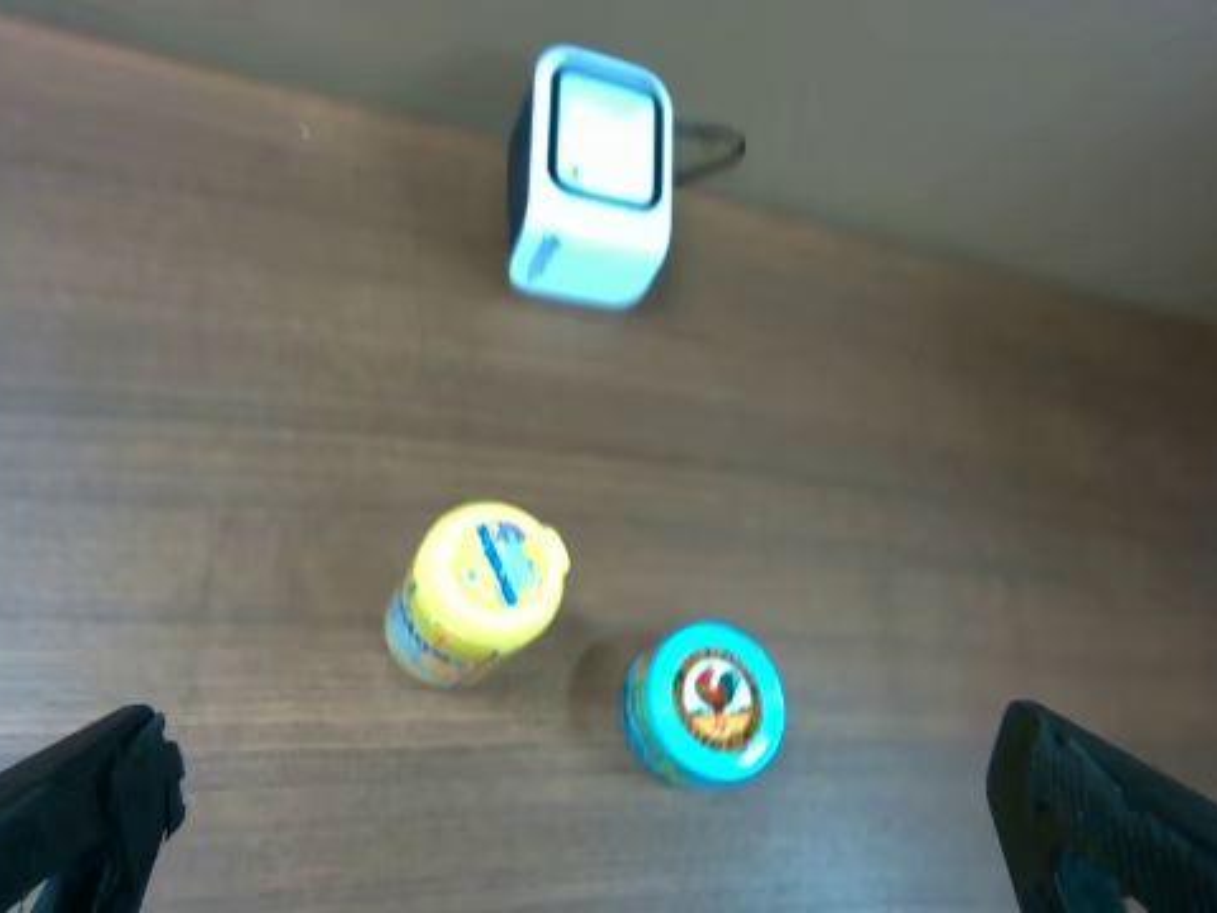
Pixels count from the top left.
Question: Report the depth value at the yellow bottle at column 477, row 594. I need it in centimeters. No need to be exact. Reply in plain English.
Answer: Relative to the camera, the yellow bottle at column 477, row 594 sits at a depth of 30 centimeters.

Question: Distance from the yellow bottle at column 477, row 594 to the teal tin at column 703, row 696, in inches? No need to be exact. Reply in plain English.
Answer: The estimated distance from the yellow bottle at column 477, row 594 to the teal tin at column 703, row 696 is 5 inches.

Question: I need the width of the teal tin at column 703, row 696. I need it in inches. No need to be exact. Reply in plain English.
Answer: The width of the teal tin at column 703, row 696 is 3 inches.

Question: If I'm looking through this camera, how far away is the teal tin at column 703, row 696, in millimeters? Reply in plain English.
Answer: The range from the camera to the teal tin at column 703, row 696 is 382 millimeters.

